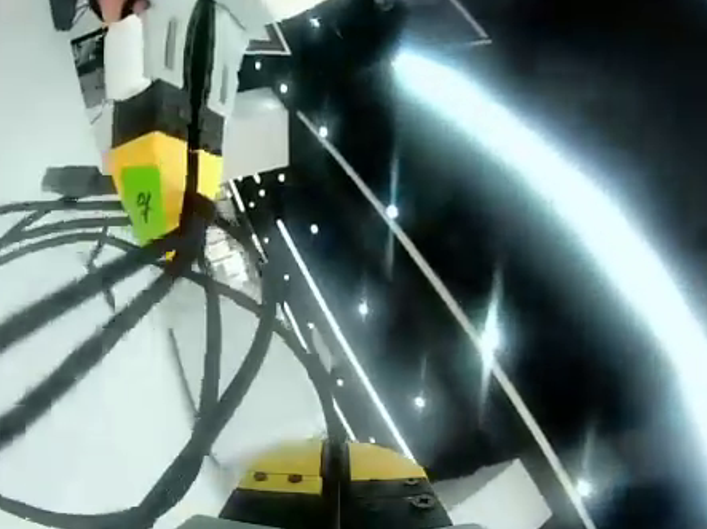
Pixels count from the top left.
**Camera-to-point [418, 233] range?**
roughly 3.4 m

**Could you estimate how far point [594, 343] is from the camera?**
roughly 1.9 m

**distance from camera to point [530, 231]?**
roughly 2.2 m

**How far off is point [426, 156] from whoever took this picture?**
roughly 3.0 m

**Is point [63, 321] nearer to the camera than point [436, 220], or the other way round?**
point [63, 321]

**Work out how far point [63, 321] is from point [434, 233].**
roughly 3.1 m

**Quick one: depth of point [434, 233]?**
roughly 3.2 m

